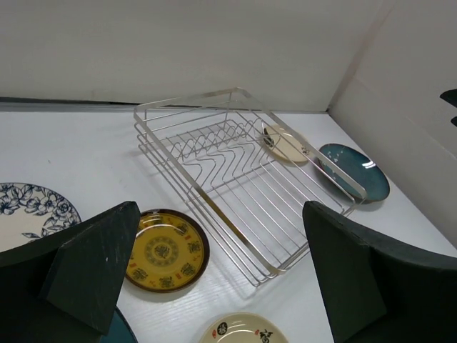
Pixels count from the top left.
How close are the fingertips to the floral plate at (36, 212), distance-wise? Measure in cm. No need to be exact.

~41 cm.

